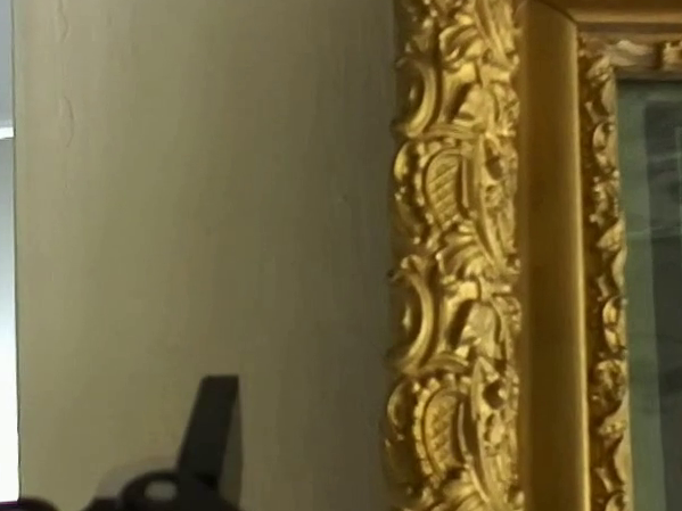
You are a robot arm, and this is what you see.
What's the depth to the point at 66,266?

0.260 metres.

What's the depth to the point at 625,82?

0.244 metres.

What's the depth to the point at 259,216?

0.260 metres.

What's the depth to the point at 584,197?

0.231 metres.

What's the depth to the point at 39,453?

0.247 metres.

